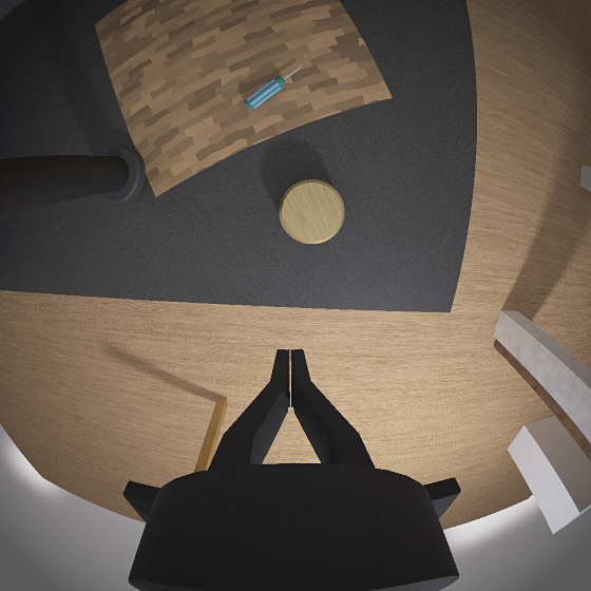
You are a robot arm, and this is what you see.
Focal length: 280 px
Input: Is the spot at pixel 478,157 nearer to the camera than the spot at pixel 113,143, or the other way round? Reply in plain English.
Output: The spot at pixel 113,143 is nearer the lens.
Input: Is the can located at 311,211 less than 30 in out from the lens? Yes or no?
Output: yes
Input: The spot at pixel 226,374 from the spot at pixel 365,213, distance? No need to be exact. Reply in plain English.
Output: Close to 52 in.
